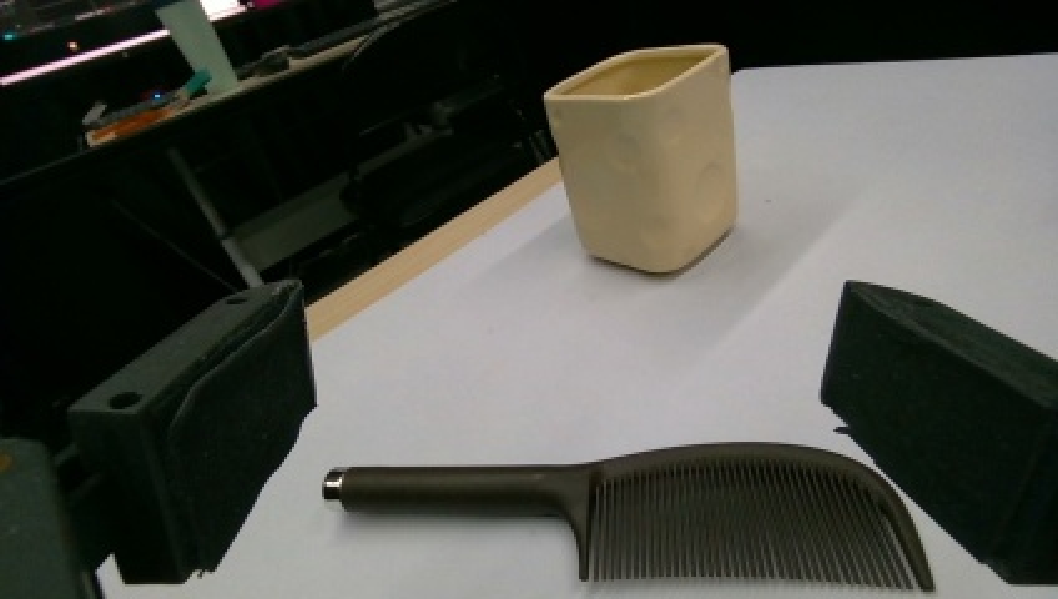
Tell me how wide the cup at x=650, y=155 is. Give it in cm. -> Approximately 10.0 cm.
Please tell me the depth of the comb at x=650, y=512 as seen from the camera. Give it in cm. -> That's 19.5 cm.
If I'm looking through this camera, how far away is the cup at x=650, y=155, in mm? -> That's 275 mm.
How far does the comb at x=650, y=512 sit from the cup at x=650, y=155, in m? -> Just about 0.171 m.
